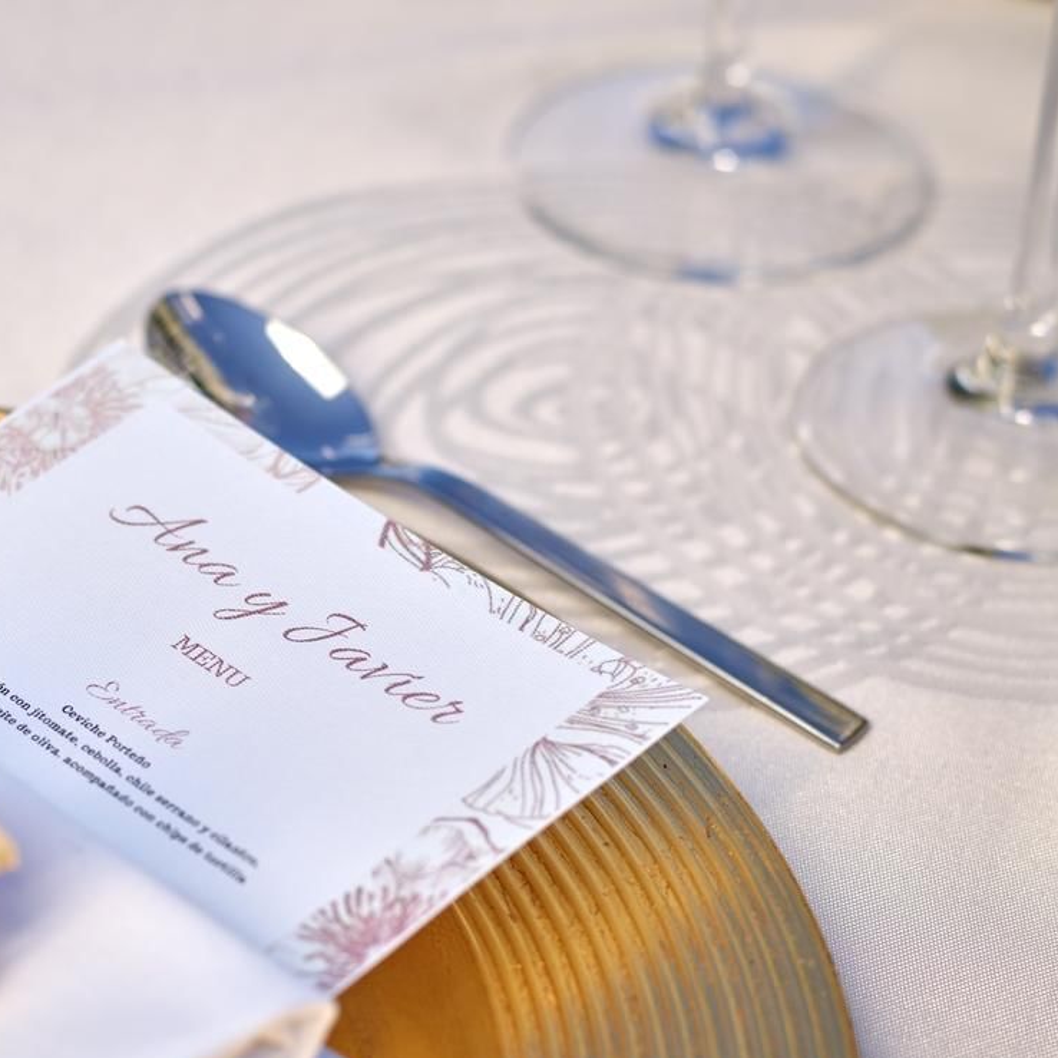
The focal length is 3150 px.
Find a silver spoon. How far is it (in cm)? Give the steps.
Location: (353, 450)
Opposite edges: (154, 313), (855, 740)
Apparent span = √((855 − 154)² + (740 − 313)²) = 821 px
Actual span ≈ 15.2 cm
Distance = focal length × actual span ÷ apparent span = 3150 × 15.2 ÷ 821 = 58.3 cm
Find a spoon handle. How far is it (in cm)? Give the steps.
Location: (644, 604)
Opposite edges: (387, 462), (855, 737)
Apparent span = √((855 − 387)² + (737 − 462)²) = 543 px
Actual span ≈ 9.3 cm
Distance = focal length × actual span ÷ apparent span = 3150 × 9.3 ÷ 543 = 54.0 cm
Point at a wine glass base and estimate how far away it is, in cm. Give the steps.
Location: (717, 178)
Opposite edges: (511, 149), (929, 201)
Apparent span = √((929 − 511)² + (201 − 149)²) = 421 px
Actual span ≈ 8.9 cm
Distance = focal length × actual span ÷ apparent span = 3150 × 8.9 ÷ 421 = 66.6 cm
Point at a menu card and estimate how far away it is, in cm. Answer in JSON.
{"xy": [227, 664], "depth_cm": 48.4}
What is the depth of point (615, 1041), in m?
0.44
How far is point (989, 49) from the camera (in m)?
0.70
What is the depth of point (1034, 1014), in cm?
48.0
